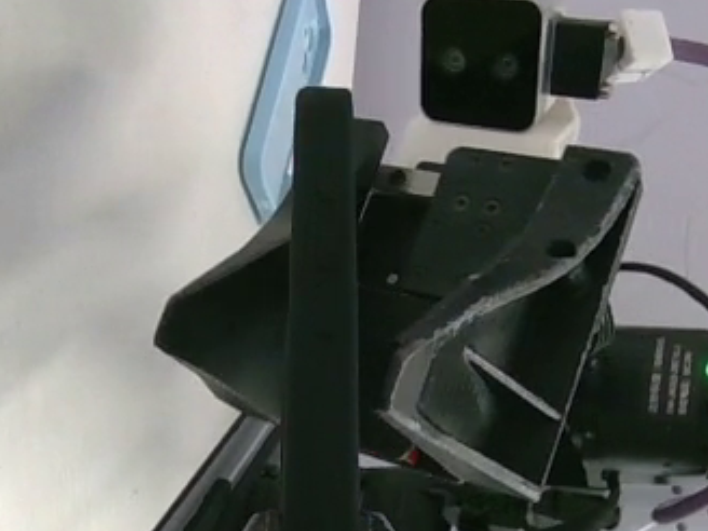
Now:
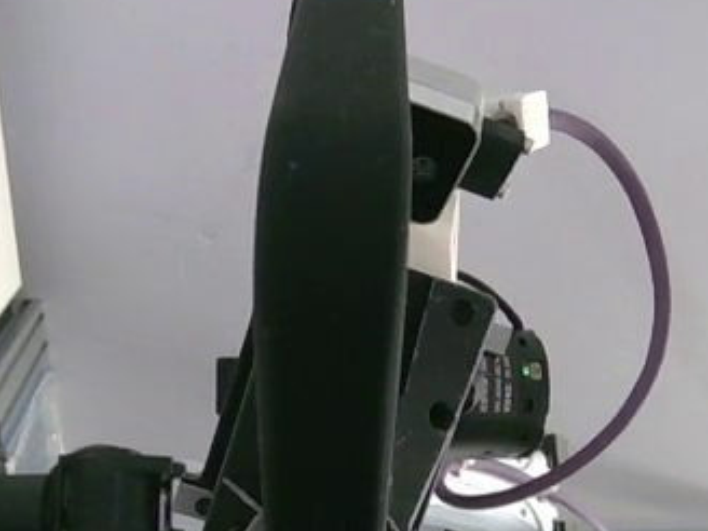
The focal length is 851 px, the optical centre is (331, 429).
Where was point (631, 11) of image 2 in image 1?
out of view
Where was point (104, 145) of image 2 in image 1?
hidden
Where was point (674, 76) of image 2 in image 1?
out of view
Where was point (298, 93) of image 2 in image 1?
moved
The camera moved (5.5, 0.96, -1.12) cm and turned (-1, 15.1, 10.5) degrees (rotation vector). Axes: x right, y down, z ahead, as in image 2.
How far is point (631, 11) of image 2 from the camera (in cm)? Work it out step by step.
Match in image 1: out of view, so can't triangulate
Depth by eye ≈ 72.3 cm
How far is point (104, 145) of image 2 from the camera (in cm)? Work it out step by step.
Match in image 1: hidden, so can't triangulate
Depth by eye ≈ 75.5 cm
